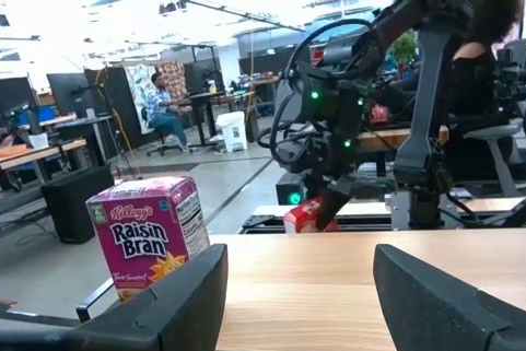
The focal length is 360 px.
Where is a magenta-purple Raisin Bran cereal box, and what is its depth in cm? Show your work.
Position in the image: (145, 213)
Edge pixels: (102, 249), (202, 213)
Span in pixels = √((202 - 102)² + (249 - 213)²) = 106 px
Actual span ≈ 8.1 cm
Distance from the camera = focal length × actual span / span in pixels = 360 × 8.1 / 106 = 27.5 cm
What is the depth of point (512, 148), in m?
1.67
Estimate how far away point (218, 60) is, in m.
4.89
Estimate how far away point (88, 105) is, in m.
4.11
